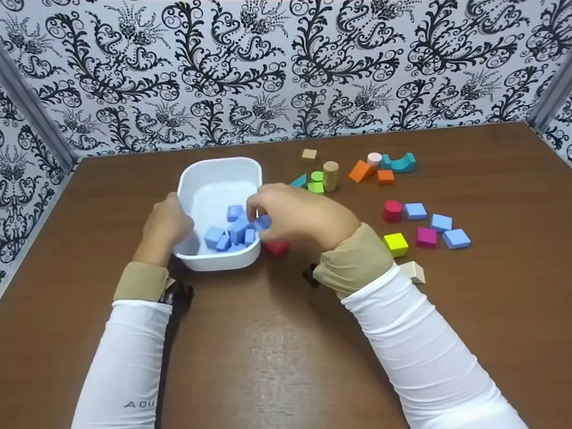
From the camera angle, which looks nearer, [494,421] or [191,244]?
[494,421]

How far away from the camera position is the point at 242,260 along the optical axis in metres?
0.521

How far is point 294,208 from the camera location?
400mm

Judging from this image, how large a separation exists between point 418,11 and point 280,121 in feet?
1.136

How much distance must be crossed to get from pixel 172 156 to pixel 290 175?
33.2 centimetres

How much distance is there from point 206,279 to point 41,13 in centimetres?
59.2

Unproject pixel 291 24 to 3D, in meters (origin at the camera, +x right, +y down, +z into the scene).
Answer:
(0.010, -0.360, 0.590)

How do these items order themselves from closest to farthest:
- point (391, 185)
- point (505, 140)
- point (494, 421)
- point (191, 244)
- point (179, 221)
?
point (494, 421) → point (179, 221) → point (191, 244) → point (391, 185) → point (505, 140)

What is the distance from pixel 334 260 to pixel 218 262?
0.224 m

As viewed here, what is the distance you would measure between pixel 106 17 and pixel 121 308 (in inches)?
21.07

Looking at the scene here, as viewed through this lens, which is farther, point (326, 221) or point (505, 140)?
point (505, 140)

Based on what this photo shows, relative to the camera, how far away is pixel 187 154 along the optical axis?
0.821 meters

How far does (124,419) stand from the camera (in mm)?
343

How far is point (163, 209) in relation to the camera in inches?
20.13

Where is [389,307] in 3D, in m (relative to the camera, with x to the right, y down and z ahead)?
(0.114, 0.103, 0.357)

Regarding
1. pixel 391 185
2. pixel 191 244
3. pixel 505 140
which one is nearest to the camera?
pixel 191 244

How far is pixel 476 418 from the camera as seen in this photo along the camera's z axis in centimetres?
32.8

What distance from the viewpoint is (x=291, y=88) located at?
69.7 cm

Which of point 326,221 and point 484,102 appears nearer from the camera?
point 326,221

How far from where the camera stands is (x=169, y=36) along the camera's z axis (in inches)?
23.17

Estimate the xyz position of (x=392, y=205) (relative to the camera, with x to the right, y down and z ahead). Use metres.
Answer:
(0.194, -0.017, 0.592)

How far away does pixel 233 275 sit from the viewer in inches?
21.06

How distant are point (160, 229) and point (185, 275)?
0.101 meters
